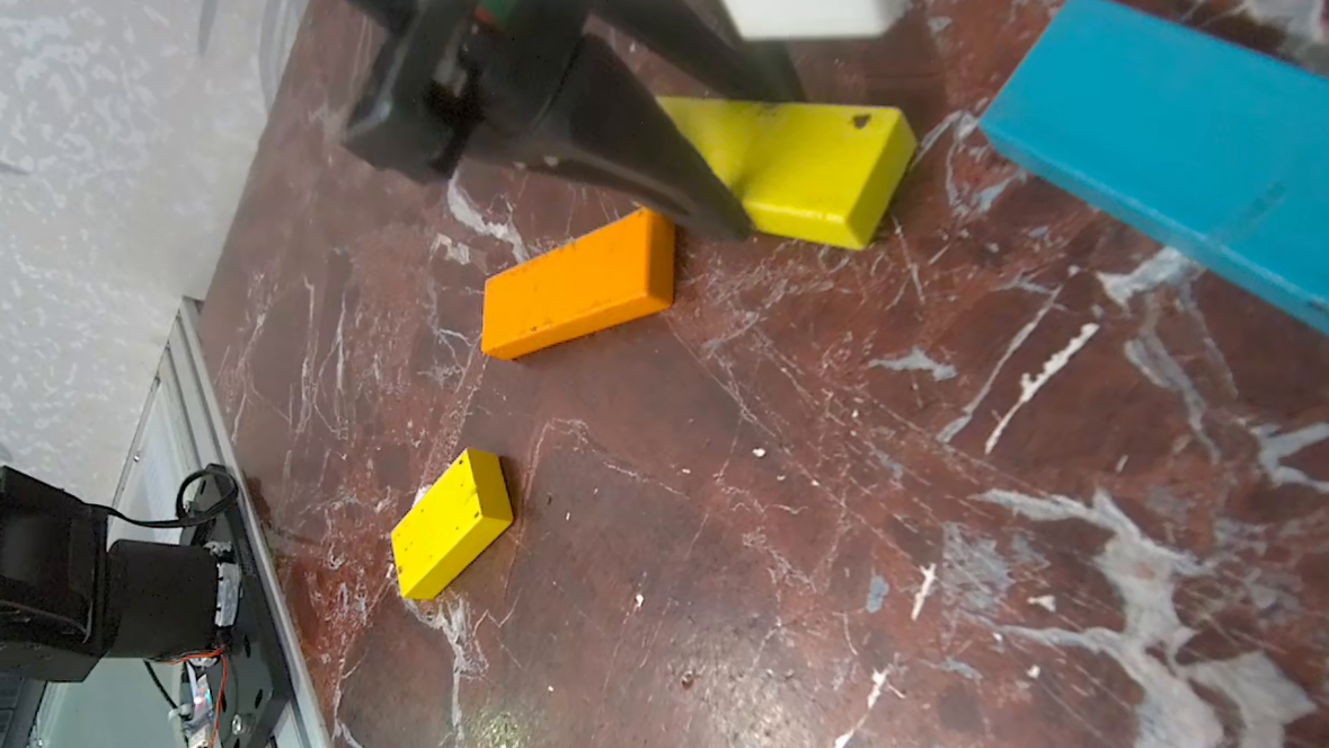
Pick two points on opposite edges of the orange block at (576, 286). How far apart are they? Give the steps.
Real span ~ 3.3 cm
Edges: (560, 249), (597, 331)
Span in pixels = sqrt((597 - 560)**2 + (331 - 249)**2) = 90 px
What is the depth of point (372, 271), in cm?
40.9
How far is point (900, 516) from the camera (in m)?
0.184
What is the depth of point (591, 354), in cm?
27.3
